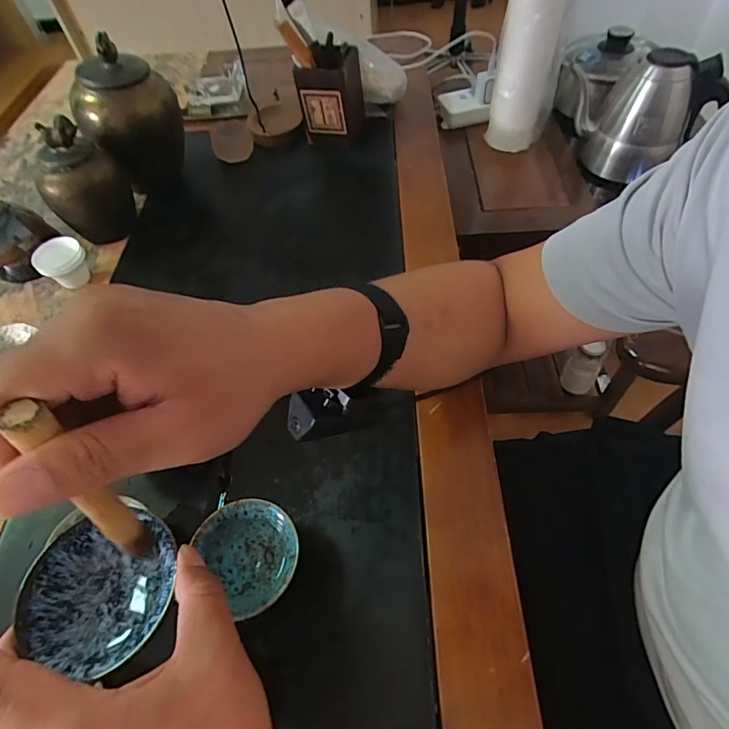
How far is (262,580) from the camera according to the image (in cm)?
34.5

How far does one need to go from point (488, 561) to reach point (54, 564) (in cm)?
28.7

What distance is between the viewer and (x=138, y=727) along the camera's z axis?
0.183 metres

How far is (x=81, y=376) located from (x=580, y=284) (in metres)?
0.291

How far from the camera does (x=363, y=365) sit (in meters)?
0.272

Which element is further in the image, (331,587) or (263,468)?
(263,468)

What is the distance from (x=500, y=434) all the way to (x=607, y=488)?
0.668 m

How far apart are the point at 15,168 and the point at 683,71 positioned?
3.229ft

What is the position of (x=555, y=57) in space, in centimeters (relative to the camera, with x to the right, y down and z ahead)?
(27.9, -44.8, 64.7)

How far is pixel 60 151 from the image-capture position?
0.512 m

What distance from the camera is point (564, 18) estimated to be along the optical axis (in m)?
0.598

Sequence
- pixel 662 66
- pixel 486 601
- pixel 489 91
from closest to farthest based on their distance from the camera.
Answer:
pixel 486 601
pixel 662 66
pixel 489 91

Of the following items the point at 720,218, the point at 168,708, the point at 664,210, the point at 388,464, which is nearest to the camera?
the point at 168,708

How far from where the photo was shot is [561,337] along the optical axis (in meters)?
0.353

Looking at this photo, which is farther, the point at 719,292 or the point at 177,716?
the point at 719,292

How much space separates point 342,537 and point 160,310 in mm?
253

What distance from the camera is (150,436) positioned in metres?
0.168

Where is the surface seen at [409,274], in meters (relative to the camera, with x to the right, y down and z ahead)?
(0.035, -0.070, 0.343)

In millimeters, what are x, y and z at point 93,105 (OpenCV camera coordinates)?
(-333, -318, 545)

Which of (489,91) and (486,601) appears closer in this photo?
(486,601)

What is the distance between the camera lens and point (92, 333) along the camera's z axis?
0.519 ft

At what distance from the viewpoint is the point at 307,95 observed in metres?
0.634

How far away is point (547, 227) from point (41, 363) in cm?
66.2
